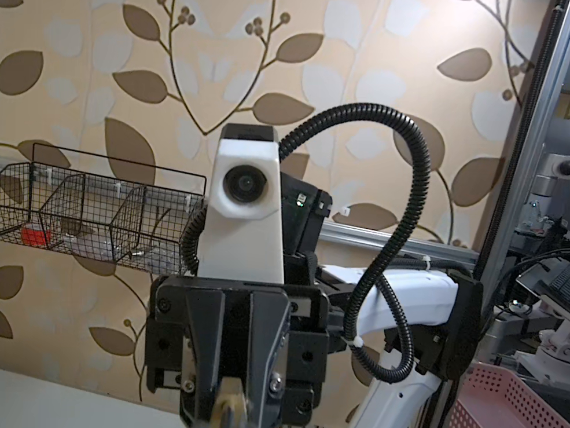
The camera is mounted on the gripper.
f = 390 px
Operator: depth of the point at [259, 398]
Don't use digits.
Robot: fourteen centimetres
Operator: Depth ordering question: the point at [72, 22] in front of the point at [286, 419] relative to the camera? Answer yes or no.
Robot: no
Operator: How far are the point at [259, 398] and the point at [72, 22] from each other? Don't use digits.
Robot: seventy-eight centimetres
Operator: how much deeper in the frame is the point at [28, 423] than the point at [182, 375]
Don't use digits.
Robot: forty-four centimetres
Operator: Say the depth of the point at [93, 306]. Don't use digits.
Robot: seventy-nine centimetres
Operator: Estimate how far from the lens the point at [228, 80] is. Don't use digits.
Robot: seventy-two centimetres
